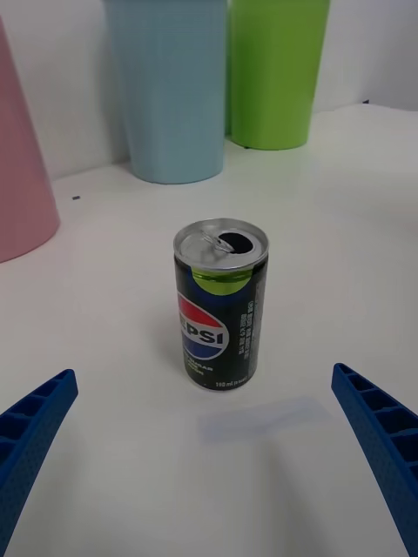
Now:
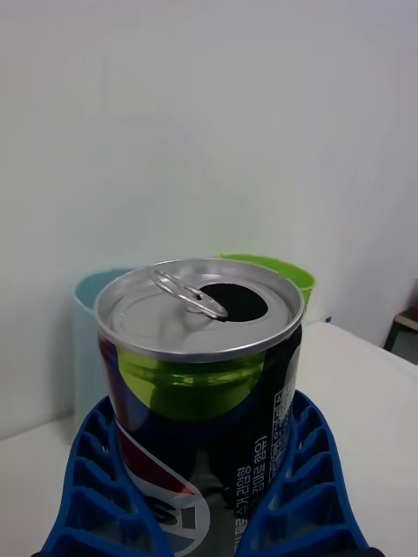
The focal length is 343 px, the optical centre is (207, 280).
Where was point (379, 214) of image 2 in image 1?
out of view
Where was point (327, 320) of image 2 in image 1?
[364, 102]
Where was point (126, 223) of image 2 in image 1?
out of view
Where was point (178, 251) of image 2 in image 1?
out of view
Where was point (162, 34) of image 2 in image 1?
out of view
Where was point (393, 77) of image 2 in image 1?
out of view
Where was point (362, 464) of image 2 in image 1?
[383, 166]
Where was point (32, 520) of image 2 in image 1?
[112, 198]
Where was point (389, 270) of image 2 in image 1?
out of view
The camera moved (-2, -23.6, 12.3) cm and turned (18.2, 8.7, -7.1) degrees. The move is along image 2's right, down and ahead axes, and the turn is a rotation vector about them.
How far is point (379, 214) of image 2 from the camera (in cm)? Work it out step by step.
In image 1: out of view, so can't triangulate
Depth by eye ≈ 92.1 cm
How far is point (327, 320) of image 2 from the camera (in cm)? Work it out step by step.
In image 1: (364, 102)
Lens distortion: small
Without the rotation = (364, 102) rotated by (-18.2, -8.7, 7.1) degrees = (305, 244)
Shift in y = 244 - 320 = -76 px
Pixels from centre = 244 - 280 = -36 px
Depth = (focal length · move down - pixels from centre · move ahead) / shift = (343 · (-23.6) - (-36) · 12.3) / (-76) = (-8094.8 - (-442.8)) / (-76) = -7652 / (-76) = 100.7 cm
